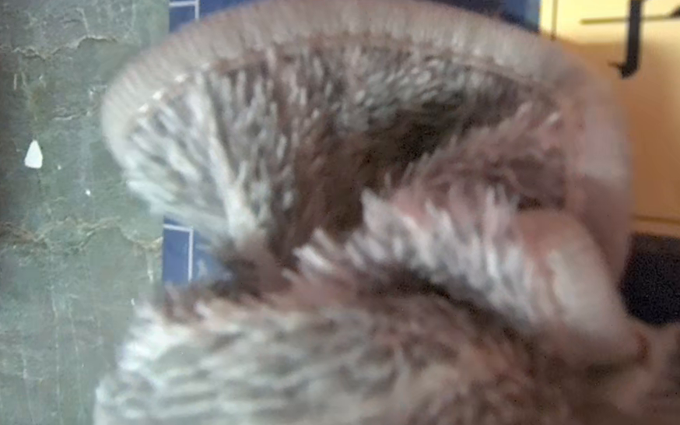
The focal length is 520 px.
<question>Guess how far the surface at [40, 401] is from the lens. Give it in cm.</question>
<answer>19.0 cm</answer>
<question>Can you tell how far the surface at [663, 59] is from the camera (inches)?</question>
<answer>3.0 in</answer>
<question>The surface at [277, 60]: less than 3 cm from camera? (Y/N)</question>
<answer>N</answer>
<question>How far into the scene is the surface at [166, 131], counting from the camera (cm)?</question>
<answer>7.8 cm</answer>
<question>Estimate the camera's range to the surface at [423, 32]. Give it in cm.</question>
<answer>7.1 cm</answer>
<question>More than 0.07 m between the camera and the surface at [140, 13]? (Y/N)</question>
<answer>Y</answer>
